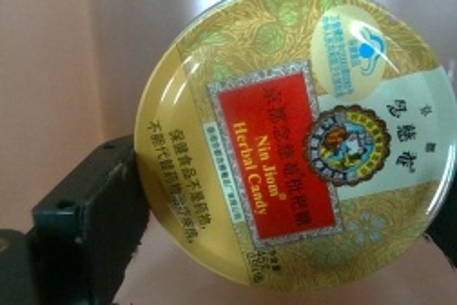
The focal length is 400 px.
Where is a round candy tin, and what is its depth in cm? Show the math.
Position in the image: (298, 137)
Edges: (162, 61), (433, 216)
Size in the image = sqrt((433 - 162)^2 + (216 - 61)^2) = 312 px
True size: about 6.5 cm
Depth = focal length * true size / size in the image = 400 * 6.5 / 312 = 8.3 cm
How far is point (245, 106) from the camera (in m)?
0.078
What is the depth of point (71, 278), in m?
0.068
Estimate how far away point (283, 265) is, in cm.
8.9
